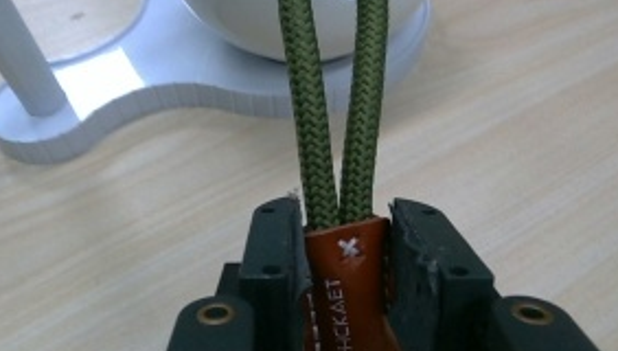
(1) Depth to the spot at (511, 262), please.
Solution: 0.200 meters.
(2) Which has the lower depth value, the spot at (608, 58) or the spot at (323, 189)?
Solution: The spot at (323, 189).
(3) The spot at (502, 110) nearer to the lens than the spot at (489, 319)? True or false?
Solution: False.
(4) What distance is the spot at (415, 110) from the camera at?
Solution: 0.256 meters.
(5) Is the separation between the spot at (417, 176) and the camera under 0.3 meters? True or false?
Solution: True.
